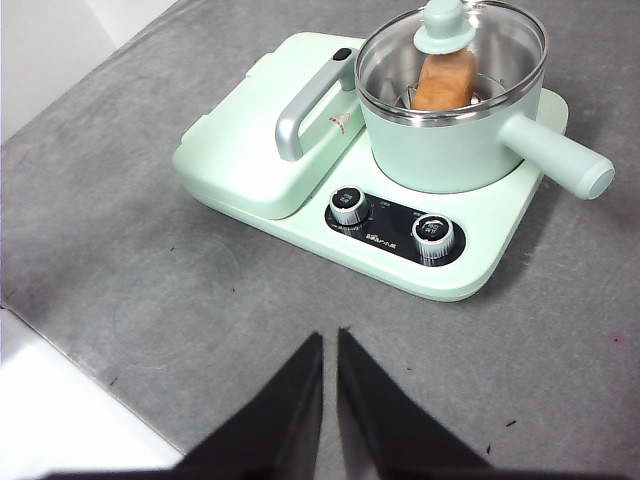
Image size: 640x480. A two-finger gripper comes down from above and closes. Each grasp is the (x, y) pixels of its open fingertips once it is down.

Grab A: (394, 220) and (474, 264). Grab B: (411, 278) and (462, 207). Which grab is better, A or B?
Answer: A

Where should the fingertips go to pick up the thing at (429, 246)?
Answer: [[401, 242], [466, 235]]

